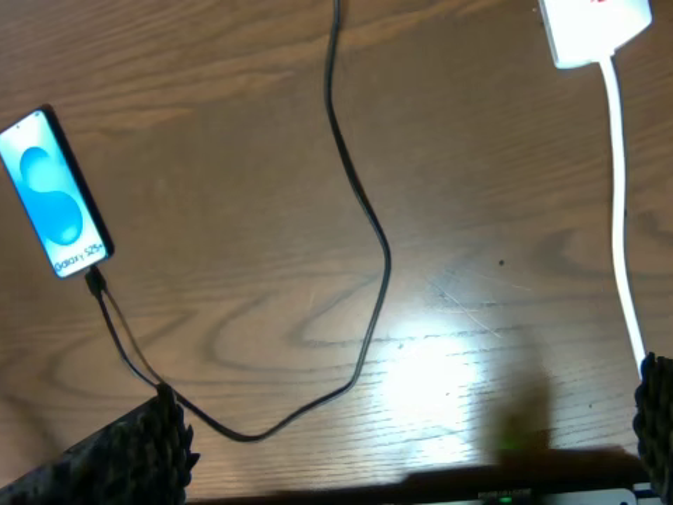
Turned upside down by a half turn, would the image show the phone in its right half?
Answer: yes
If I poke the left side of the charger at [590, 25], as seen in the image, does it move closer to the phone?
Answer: no
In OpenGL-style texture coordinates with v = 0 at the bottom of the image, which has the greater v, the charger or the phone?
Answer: the charger
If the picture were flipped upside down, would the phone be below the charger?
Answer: no
